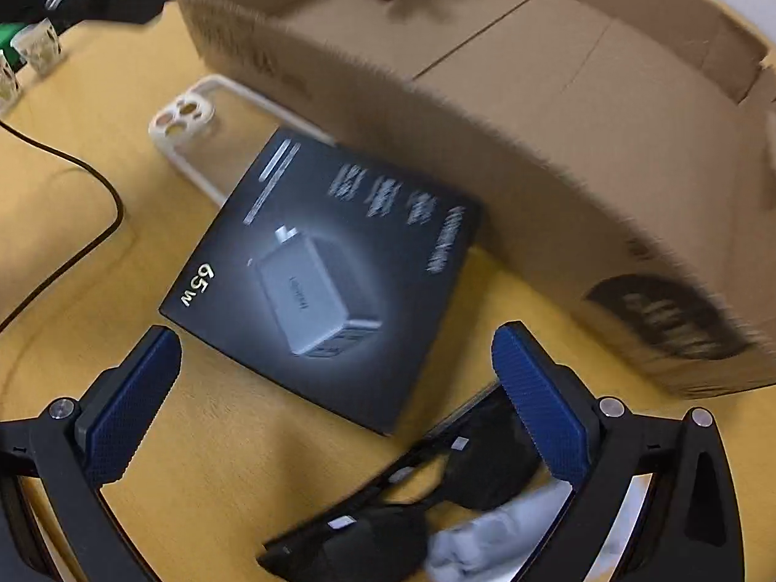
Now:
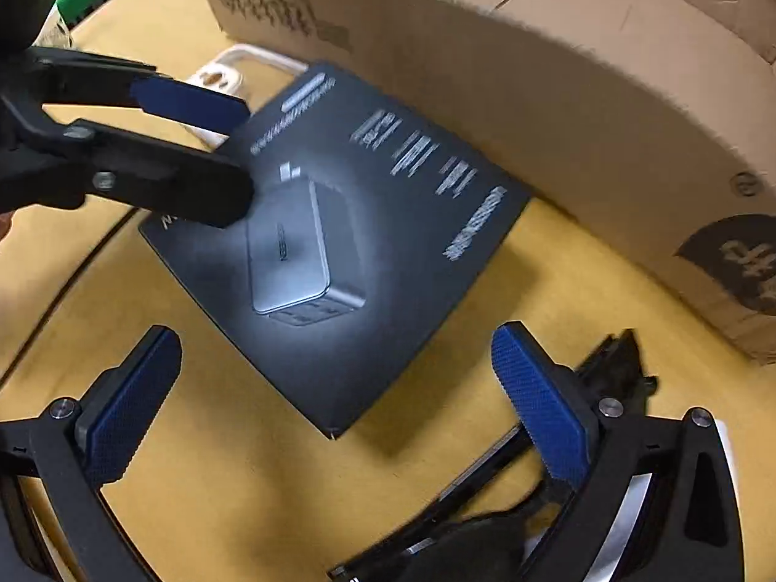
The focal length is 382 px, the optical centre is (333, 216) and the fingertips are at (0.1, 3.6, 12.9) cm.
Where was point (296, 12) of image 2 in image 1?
[263, 55]
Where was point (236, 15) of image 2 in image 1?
[212, 45]
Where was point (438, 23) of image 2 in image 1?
[375, 89]
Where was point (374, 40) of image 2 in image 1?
[328, 93]
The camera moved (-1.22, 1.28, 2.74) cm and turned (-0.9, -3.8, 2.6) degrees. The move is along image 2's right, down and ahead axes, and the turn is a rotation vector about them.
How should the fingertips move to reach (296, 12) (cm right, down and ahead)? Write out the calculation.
Same point in image 1: (263, 55)
Lens distortion: too large to triangulate
Depth ~ 17.3 cm
Right of the camera ~ -1.9 cm
Down from the camera ~ -10.4 cm
From the fingertips = (right, down, depth) - fingertips = (-1.9, -10.4, 17.3) - (0.1, 3.6, 12.9) = (-2.0, -14.0, 4.4) cm
If I closed now, would that point be between the fingertips? no
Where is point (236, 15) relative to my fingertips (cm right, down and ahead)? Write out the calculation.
Same point in image 1: (212, 45)
Lens distortion: too large to triangulate
Depth ~ 22.4 cm
Right of the camera ~ -6.5 cm
Down from the camera ~ -13.5 cm
From the fingertips = (right, down, depth) - fingertips = (-6.5, -13.5, 22.4) - (0.1, 3.6, 12.9) = (-6.6, -17.1, 9.5) cm
If I closed now, would that point be between the fingertips? no
